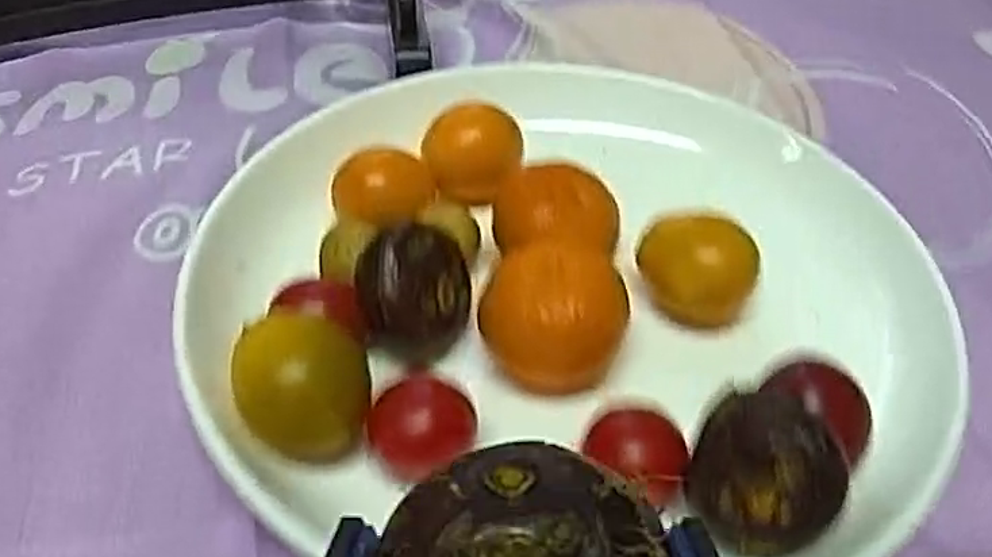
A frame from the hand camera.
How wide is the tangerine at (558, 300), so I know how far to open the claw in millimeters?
42 mm

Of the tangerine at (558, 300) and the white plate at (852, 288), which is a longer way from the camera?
the white plate

